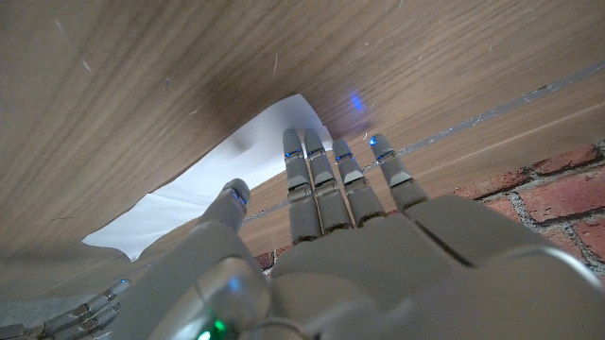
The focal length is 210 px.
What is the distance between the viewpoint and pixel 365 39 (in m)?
0.105

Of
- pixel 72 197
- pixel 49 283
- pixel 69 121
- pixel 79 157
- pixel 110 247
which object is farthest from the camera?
pixel 49 283

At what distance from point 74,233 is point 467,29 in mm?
357

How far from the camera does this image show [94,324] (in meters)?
0.294

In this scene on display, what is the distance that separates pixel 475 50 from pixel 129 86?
0.188m

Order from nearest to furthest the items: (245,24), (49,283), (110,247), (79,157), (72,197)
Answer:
1. (245,24)
2. (79,157)
3. (72,197)
4. (110,247)
5. (49,283)

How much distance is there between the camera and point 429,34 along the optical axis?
109 millimetres

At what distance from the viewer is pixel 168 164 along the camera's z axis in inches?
6.09

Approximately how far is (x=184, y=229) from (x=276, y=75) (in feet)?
0.726

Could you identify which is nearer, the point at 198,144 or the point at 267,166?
the point at 198,144

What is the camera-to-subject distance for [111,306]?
1.002 feet

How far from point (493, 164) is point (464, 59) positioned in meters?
0.210

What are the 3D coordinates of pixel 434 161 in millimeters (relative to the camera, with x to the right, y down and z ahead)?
(149, -14, 229)

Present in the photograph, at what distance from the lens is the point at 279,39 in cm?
9.8

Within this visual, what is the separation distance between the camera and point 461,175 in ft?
0.903

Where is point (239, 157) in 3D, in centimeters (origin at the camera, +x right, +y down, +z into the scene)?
(-4.5, -1.3, 16.3)

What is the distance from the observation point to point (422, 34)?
0.108 metres

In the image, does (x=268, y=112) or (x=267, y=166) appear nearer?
(x=268, y=112)

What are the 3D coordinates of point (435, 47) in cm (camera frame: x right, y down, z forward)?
(7.6, -6.5, 11.6)

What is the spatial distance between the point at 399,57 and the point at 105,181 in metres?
0.215

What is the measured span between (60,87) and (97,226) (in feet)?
0.549

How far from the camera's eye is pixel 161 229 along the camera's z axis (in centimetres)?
24.2
